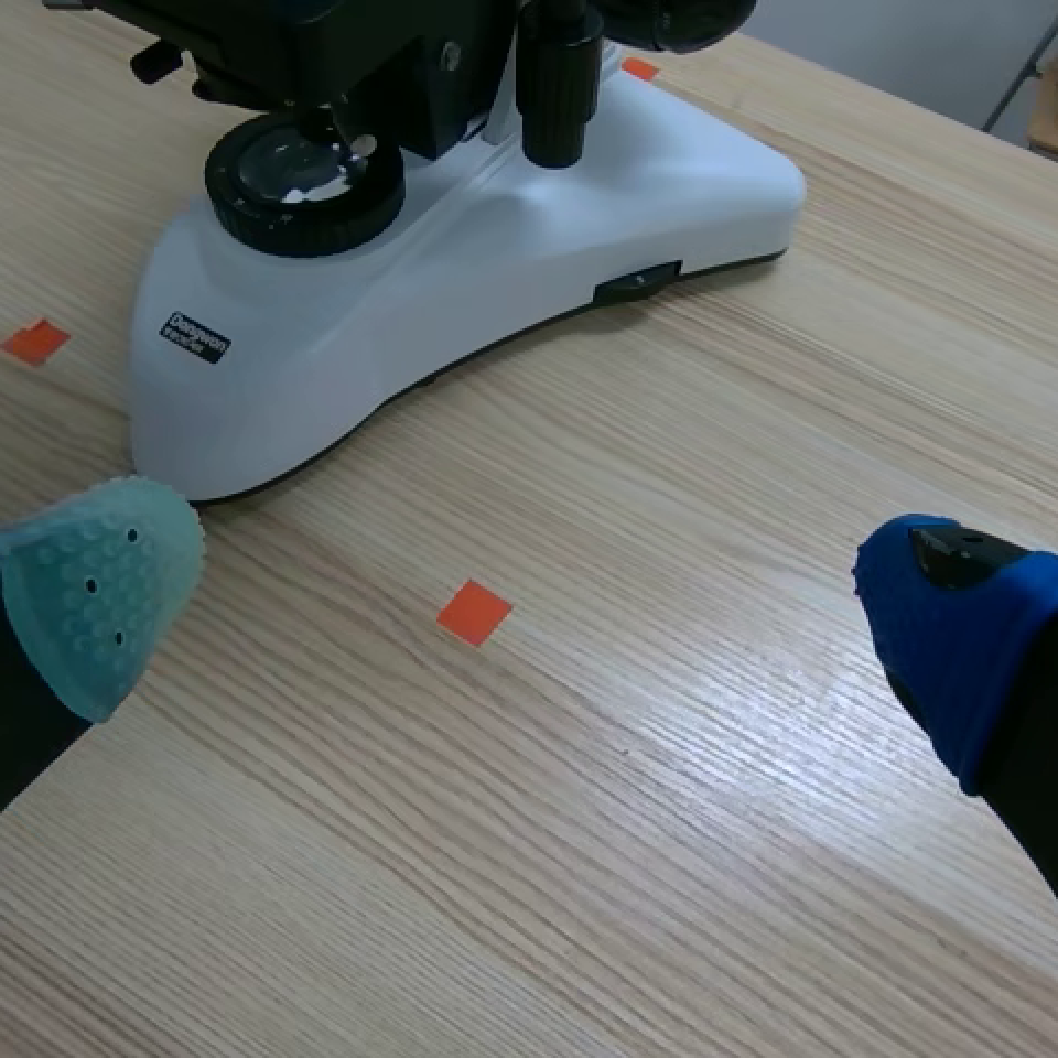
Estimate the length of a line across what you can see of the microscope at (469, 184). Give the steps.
Physical size ≈ 24.2 cm
Opposite edges: (157, 245), (737, 132)
Size in the image = sqrt((737 - 157)^2 + (245 - 132)^2) = 591 px
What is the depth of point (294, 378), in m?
0.280
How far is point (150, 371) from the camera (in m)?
0.281
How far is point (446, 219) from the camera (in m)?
0.301
